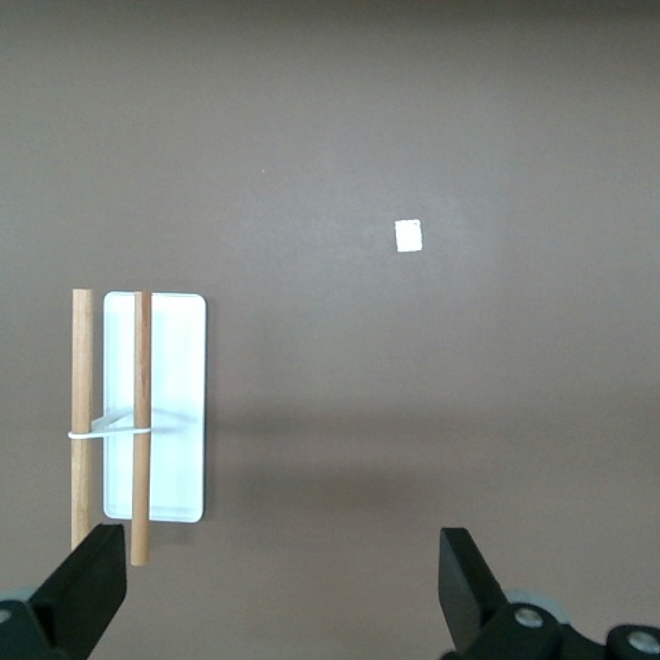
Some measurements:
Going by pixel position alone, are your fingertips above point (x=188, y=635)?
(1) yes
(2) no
1
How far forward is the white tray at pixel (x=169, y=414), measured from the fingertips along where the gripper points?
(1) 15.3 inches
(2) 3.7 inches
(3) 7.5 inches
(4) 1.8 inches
1
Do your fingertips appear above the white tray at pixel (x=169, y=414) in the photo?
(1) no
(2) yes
1
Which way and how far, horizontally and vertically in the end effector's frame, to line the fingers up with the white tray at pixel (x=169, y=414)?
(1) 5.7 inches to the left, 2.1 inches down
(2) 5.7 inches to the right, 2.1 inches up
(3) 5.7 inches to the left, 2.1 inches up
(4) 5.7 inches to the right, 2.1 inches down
1
